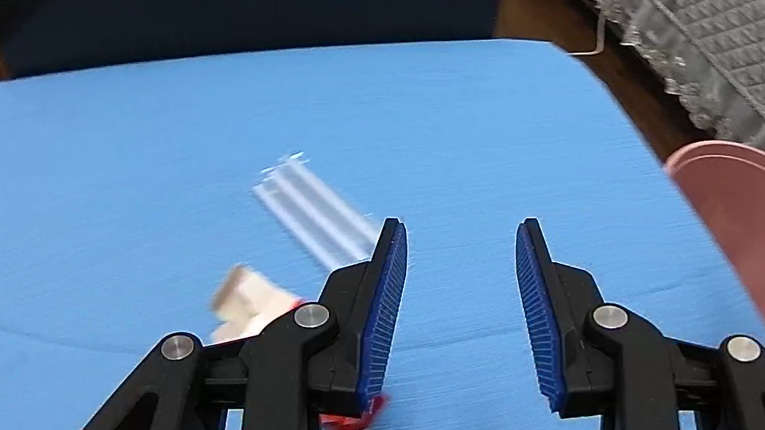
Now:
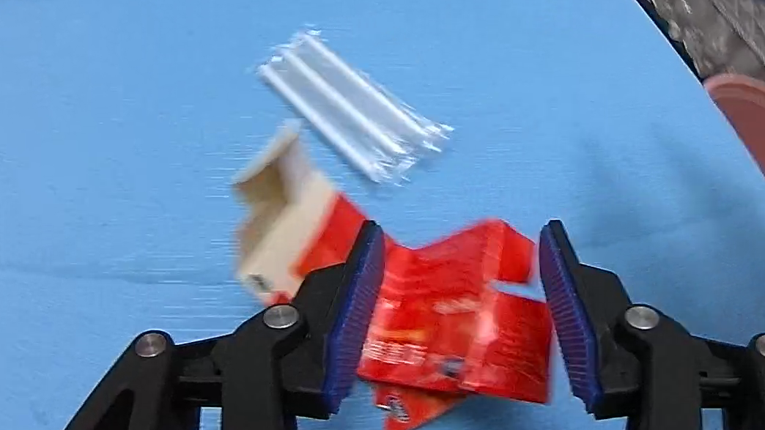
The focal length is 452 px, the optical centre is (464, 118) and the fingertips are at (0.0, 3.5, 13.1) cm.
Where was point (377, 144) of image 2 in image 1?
[346, 253]
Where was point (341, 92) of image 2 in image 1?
[318, 209]
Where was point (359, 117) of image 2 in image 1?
[331, 230]
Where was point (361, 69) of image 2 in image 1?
[337, 188]
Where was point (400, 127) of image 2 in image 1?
[365, 238]
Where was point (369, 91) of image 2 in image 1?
[341, 209]
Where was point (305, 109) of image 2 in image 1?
[289, 222]
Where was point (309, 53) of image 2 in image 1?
[292, 175]
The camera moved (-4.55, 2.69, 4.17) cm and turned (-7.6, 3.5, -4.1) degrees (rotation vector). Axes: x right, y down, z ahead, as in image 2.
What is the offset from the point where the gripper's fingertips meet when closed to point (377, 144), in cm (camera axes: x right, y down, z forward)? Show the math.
Match in image 1: (346, 253)
Lens distortion: too large to triangulate
Depth ≈ 20.1 cm
Right of the camera = (x - centre x) × depth / focal length = (377 - 464) × 20.1 / 452 = -3.9 cm
Down from the camera = (y - centre y) × depth / focal length = (144 - 118) × 20.1 / 452 = 1.2 cm
Offset = (right, down, depth) - fingertips = (-3.9, 1.2, 20.1) - (0.0, 3.5, 13.1) = (-3.9, -2.3, 7.0) cm
Between the fingers? no
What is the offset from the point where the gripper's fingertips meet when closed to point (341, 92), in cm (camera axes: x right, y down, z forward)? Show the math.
Match in image 1: (318, 209)
Lens distortion: too large to triangulate
Depth ≈ 21.5 cm
Right of the camera ≈ -6.0 cm
Down from the camera ≈ -1.3 cm
Offset = (right, down, depth) - fingertips = (-6.0, -1.3, 21.5) - (0.0, 3.5, 13.1) = (-6.0, -4.8, 8.4) cm
Between the fingers? no
